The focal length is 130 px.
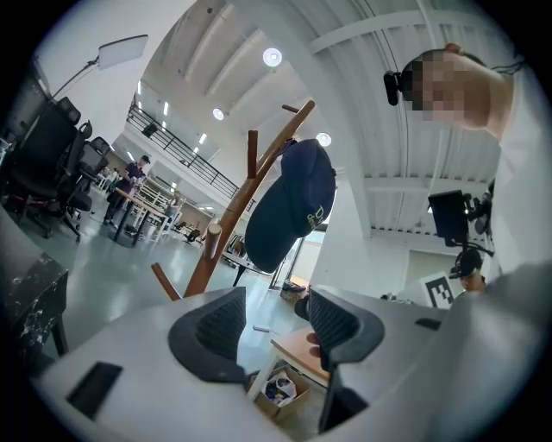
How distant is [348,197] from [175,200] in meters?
7.00

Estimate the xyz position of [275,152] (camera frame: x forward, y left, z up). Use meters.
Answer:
(0.286, 0.006, 0.163)

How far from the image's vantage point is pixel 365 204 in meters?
2.24

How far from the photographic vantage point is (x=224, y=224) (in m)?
0.23

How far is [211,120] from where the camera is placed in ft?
15.07

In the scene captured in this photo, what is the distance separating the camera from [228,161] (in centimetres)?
571.8

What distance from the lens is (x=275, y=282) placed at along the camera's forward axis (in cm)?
438.1

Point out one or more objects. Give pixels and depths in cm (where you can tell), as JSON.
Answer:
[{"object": "rack", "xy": [226, 232], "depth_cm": 23.3}, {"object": "cap", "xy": [289, 203]}]

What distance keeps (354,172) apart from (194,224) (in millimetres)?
7700

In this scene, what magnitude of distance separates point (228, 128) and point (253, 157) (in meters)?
6.89

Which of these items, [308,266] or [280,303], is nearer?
[280,303]

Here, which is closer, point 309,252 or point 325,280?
point 325,280

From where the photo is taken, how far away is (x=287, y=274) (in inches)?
172.14

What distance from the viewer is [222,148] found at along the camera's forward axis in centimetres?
541.7

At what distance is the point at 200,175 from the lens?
4948 mm

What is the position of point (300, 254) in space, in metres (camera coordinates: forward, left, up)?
(4.626, -0.821, -1.187)

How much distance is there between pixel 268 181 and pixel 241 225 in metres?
2.64

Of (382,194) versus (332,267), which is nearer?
(382,194)
